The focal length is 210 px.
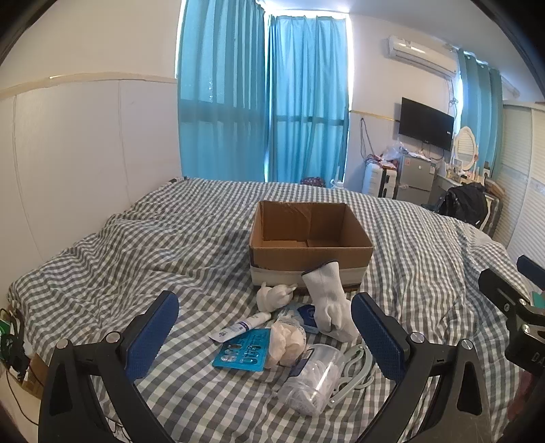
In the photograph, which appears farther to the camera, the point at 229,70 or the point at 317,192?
the point at 229,70

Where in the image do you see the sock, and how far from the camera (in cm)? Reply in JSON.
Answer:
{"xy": [329, 300], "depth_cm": 28.1}

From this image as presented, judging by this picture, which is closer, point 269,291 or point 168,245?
point 269,291

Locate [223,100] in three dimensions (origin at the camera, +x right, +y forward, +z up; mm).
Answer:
(-275, 1191, 898)

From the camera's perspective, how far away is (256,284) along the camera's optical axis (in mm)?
368

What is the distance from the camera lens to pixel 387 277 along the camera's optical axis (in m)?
0.384

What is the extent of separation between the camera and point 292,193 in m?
0.738

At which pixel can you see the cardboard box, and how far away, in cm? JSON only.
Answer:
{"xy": [308, 261], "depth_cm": 33.1}

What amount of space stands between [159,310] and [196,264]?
356mm

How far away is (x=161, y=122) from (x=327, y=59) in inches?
82.33

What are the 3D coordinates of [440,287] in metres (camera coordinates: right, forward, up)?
(0.385, 0.327, -0.118)

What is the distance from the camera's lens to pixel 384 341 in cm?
6.8

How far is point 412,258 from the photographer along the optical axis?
410mm

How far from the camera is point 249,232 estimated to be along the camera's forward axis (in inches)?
20.65

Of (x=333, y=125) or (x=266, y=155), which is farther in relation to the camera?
(x=266, y=155)

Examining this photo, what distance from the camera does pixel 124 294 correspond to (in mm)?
349

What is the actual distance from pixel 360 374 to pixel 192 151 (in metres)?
1.188

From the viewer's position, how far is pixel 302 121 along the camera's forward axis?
6.908 ft

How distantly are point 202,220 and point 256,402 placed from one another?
492 mm
